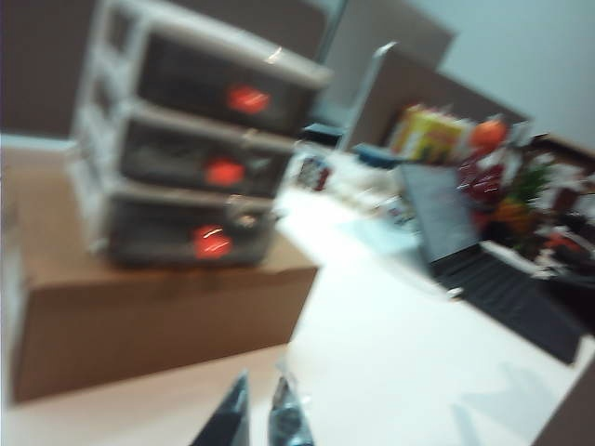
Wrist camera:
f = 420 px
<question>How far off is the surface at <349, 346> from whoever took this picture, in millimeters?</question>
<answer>Roughly 464 mm from the viewpoint.</answer>
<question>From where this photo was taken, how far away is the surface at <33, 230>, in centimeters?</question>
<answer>It's roughly 29.4 cm from the lens.</answer>
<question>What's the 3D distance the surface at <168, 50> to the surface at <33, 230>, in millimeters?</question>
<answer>About 158 mm.</answer>
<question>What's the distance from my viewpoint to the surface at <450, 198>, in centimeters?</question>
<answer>That's 85.8 cm.</answer>
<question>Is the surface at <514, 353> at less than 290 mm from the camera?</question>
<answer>No</answer>
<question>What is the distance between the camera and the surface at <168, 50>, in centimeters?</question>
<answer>I'd estimate 25.3 cm.</answer>
